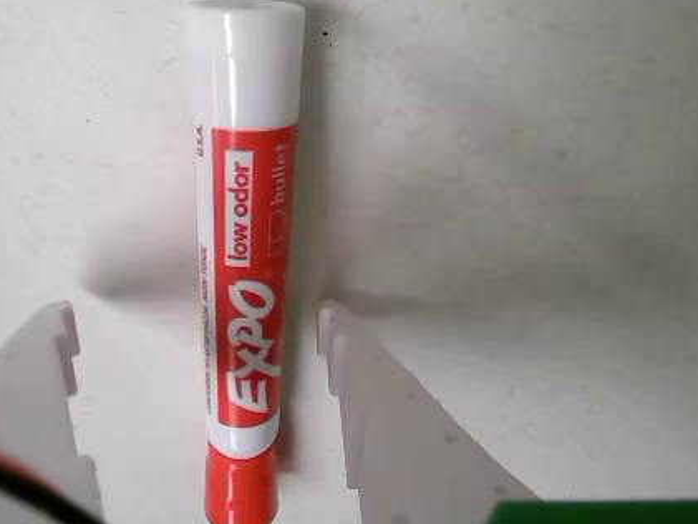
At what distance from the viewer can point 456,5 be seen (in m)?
0.11

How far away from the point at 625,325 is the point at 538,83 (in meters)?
0.06

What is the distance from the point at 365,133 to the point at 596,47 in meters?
0.05

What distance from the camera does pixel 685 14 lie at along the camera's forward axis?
11.2 cm

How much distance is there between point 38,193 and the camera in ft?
0.41

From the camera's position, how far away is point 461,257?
13.5 centimetres

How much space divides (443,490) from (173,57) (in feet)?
0.30

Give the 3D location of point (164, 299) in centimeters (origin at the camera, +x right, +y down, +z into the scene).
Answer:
(-4.6, 1.0, 14.1)

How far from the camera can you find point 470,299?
141 millimetres

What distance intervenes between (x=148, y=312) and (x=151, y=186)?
35 millimetres

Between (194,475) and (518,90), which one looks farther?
(194,475)

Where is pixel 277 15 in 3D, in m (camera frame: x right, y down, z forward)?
(-0.012, -0.041, 0.094)

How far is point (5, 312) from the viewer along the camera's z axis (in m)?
0.14

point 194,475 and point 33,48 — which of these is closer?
point 33,48

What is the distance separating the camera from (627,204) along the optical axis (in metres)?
0.13

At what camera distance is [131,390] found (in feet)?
0.51

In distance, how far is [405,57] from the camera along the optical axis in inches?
4.45

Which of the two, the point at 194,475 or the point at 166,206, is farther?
the point at 194,475

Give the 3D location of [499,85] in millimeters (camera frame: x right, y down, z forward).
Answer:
(29, -35, 117)

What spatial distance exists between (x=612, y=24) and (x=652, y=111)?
2.0cm

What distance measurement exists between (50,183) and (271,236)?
55 millimetres
